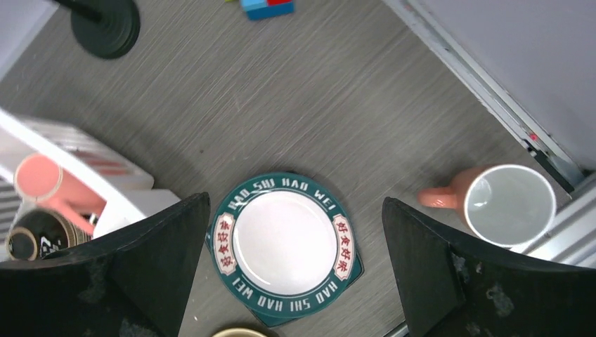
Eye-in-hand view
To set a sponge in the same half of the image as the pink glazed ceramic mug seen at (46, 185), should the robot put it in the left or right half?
left
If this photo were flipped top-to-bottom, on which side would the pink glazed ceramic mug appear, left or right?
left
